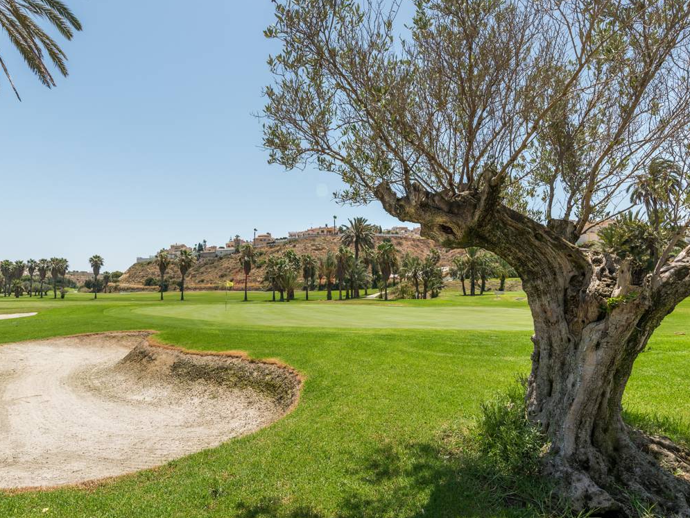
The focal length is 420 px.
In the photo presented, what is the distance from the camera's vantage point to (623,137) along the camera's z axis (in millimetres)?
8238

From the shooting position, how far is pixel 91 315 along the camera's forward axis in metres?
32.6

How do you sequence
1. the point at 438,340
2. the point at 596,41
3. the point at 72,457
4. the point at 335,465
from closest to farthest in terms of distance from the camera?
the point at 596,41, the point at 335,465, the point at 72,457, the point at 438,340

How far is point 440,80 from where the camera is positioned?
7.44 m

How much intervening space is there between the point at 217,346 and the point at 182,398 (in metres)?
3.37

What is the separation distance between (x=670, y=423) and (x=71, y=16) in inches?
1170

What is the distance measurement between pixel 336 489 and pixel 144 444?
683 cm

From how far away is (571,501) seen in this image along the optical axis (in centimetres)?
652

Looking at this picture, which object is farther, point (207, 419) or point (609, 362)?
point (207, 419)

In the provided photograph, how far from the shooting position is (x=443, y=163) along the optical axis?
812cm

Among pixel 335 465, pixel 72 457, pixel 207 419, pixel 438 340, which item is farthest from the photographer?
pixel 438 340

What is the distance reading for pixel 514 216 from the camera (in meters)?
7.18

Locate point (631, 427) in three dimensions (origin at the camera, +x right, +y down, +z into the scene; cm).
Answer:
(582, 346, 895)

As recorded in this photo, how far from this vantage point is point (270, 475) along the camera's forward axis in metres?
7.74

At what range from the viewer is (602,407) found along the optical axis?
7458 mm

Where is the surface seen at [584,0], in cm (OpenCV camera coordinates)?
(353, -382, 674)

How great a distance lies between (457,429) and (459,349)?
7.99m

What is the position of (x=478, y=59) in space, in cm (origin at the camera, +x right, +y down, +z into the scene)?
(212, -321, 717)

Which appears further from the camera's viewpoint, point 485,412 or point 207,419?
point 207,419

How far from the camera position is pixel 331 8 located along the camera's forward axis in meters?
7.28

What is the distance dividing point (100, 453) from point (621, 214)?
13.1 m

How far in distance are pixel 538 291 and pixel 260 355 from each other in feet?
37.3

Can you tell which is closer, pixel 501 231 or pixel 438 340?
pixel 501 231
